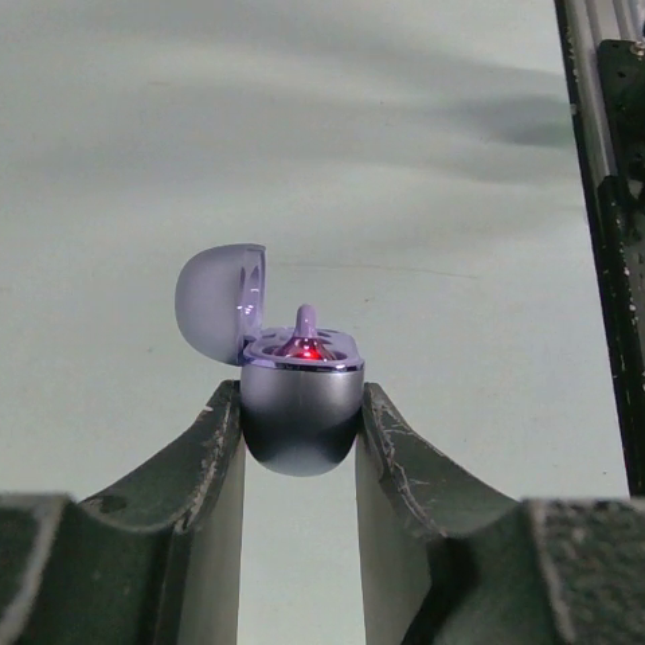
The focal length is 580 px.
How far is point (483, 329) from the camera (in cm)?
44.3
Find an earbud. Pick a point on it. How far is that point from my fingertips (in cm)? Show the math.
Where the fingertips would meet: pixel (308, 397), depth ≈ 14.9 cm
Earbud: pixel (300, 363), depth ≈ 11.7 cm
Forward = object depth - fingertip depth = 11.7 - 14.9 = -3.2 cm
Right of the fingertips ≈ -0.1 cm
Down from the fingertips ≈ -1.1 cm
Distance = sqrt(forward^2 + right^2 + down^2) = sqrt((-3.2)^2 + (-0.1)^2 + (-1.1)^2) = 3.4 cm
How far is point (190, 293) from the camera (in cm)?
12.5
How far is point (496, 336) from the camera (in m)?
0.44
